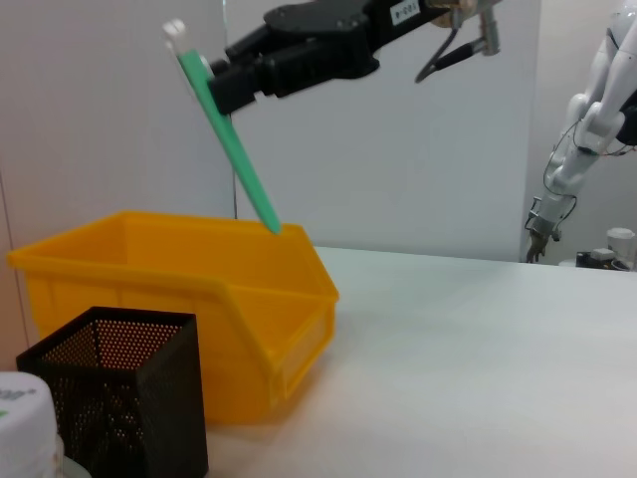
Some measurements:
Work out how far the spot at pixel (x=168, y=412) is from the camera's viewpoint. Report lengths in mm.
About 339 mm.
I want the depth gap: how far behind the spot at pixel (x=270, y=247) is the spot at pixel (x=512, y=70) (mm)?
By about 213 mm.
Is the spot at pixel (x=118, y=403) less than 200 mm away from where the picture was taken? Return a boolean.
False
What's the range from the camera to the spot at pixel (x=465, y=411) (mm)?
Roughly 463 mm from the viewpoint.
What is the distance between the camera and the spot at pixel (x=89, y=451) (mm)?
I'd estimate 324 mm.
